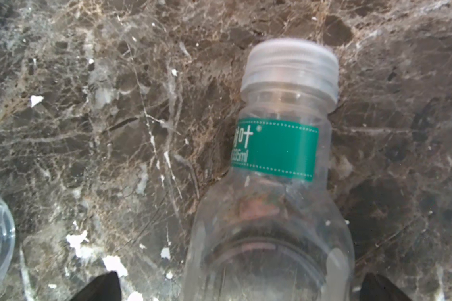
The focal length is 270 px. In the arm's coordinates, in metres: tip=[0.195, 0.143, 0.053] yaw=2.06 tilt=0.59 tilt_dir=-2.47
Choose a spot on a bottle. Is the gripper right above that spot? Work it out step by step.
Bottle: pixel (287, 215)
Spot straight below the gripper: (245, 248)
Gap right in the picture ~ 0.019 m
Gap up in the picture ~ 0.025 m
Picture right, in the arm's axes = (cos(yaw), sin(yaw)) = (cos(2.06), sin(2.06)) = (-0.470, 0.883)
Picture up, in the arm's axes = (-sin(yaw), cos(yaw)) = (-0.883, -0.470)
Move = gap right * picture right + gap up * picture up = 0.019 * (-0.470, 0.883) + 0.025 * (-0.883, -0.470) = (-0.031, 0.005) m
Goal = tip + move = (0.195, 0.143) + (-0.031, 0.005) = (0.164, 0.148) m
Length of the move = sqrt((-0.031)**2 + 0.005**2) = 0.031 m
Lined up (within 0.02 m)? 0.031 >= 0.02, so no
